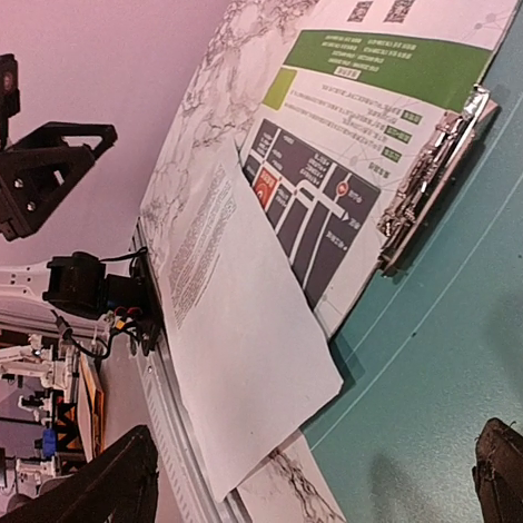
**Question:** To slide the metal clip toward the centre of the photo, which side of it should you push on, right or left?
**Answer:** right

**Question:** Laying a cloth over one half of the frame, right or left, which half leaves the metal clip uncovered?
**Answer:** left

